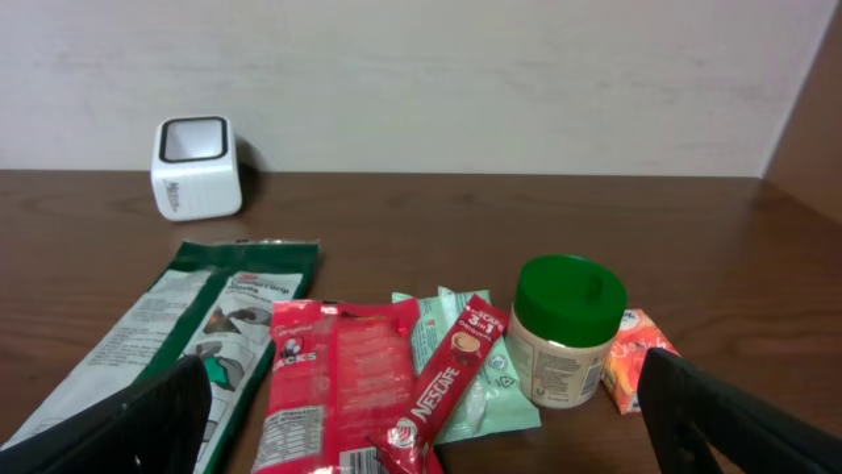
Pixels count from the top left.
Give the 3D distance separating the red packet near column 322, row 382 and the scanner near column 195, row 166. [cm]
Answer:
31.6 centimetres
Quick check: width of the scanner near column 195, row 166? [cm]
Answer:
8.9 centimetres
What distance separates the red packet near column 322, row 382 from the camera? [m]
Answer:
0.260 metres
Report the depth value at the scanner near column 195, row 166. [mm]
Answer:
460 millimetres
